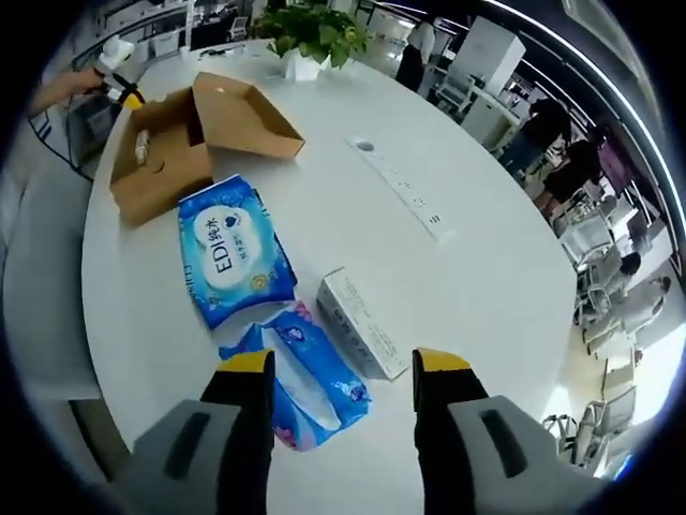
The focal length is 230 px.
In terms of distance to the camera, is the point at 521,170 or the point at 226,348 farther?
the point at 521,170

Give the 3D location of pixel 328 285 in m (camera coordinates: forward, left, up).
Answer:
(0.207, 0.014, -0.030)

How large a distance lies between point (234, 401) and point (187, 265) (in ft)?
0.662

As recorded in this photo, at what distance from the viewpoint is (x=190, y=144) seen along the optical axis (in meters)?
0.335

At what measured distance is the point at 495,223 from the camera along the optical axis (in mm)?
441

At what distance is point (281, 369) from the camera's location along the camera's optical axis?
161 mm

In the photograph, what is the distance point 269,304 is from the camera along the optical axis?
244 mm

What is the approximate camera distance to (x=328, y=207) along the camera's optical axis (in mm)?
334

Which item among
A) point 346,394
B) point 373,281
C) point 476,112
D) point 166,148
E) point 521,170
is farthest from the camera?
point 476,112

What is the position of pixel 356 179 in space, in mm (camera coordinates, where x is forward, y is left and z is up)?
(380, -23, 129)

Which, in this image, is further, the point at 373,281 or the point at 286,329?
the point at 373,281

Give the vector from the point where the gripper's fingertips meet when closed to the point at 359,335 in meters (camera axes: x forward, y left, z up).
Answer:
(0.063, -0.003, -0.017)

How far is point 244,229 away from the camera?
0.241 m

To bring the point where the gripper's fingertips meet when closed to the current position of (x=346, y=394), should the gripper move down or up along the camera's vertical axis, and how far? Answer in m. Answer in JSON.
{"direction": "down", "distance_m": 0.068}

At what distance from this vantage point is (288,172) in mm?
353

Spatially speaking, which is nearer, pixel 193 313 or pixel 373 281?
pixel 193 313

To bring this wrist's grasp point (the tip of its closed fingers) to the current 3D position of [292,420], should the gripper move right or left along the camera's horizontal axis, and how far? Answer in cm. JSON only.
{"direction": "left", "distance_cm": 5.2}

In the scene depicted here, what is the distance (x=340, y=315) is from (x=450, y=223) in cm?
29.4

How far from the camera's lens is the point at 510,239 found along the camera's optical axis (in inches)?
16.94

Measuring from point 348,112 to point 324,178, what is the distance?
0.298m

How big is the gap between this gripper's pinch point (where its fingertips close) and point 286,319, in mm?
91

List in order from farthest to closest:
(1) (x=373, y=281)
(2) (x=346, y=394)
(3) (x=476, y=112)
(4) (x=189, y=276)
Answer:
(3) (x=476, y=112), (1) (x=373, y=281), (4) (x=189, y=276), (2) (x=346, y=394)

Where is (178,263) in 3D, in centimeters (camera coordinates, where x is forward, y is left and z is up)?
(23.4, 21.2, -1.3)

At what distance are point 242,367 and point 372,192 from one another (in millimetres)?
343

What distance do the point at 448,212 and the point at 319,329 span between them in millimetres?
338

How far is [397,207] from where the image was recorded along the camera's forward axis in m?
0.371

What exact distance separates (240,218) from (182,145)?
28.0 centimetres
